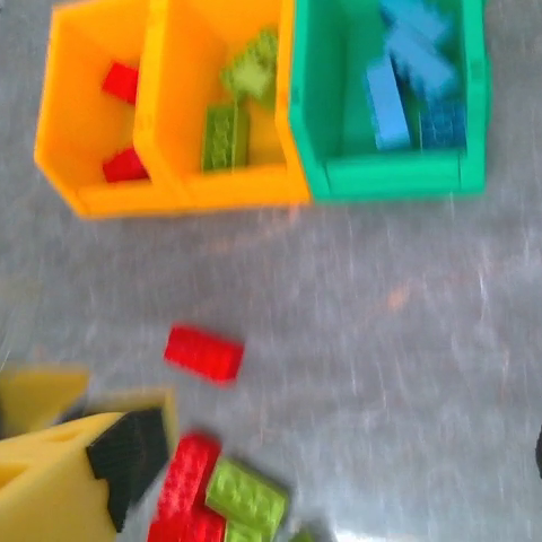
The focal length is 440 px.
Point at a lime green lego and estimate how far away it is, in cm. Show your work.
Location: (226, 121)
Edges: (205, 136), (248, 139)
Size in pixels = √((248 − 205)² + (139 − 136)²) = 43 px
True size ≈ 3.7 cm
Depth = focal length × true size ÷ size in pixels = 440 × 3.7 ÷ 43 = 37.9 cm
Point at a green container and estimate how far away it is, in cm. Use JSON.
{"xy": [339, 33], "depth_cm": 34.9}
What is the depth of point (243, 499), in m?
0.34
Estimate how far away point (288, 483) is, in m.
0.34
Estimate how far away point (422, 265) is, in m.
0.32
